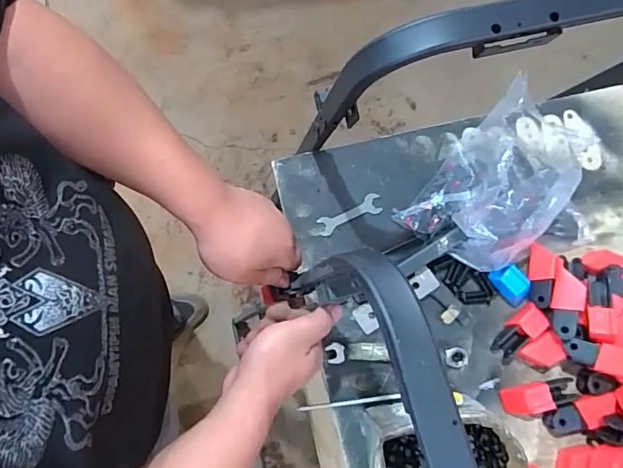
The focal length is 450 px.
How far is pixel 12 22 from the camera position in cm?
29.5

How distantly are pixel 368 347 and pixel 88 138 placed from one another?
429mm

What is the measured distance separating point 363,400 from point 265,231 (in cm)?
29.6

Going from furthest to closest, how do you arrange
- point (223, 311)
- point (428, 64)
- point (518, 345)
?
point (428, 64) → point (223, 311) → point (518, 345)

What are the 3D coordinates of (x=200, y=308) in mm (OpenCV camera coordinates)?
(-329, 214, 1313)

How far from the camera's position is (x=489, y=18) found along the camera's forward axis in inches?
14.88

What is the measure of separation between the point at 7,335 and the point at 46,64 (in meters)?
0.196

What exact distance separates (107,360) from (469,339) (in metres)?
0.488

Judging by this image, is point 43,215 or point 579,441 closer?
point 43,215

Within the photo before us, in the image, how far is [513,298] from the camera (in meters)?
0.654

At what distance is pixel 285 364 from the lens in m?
0.419

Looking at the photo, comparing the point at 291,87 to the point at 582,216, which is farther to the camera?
the point at 291,87

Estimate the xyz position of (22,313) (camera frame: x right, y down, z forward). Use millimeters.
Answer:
(-171, 46, 254)

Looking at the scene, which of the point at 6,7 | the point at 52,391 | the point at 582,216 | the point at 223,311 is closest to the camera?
the point at 52,391

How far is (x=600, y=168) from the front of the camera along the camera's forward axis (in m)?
0.724

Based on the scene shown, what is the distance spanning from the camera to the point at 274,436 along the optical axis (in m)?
1.333

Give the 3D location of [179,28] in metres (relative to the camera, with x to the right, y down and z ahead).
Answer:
(-0.474, -0.733, 1.522)

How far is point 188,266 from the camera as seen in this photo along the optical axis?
4.498ft

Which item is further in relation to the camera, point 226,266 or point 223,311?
point 223,311

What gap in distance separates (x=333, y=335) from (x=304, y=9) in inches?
53.05

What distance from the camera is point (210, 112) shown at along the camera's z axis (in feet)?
5.036

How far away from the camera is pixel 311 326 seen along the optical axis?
17.37 inches

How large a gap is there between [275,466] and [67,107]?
1.250 meters
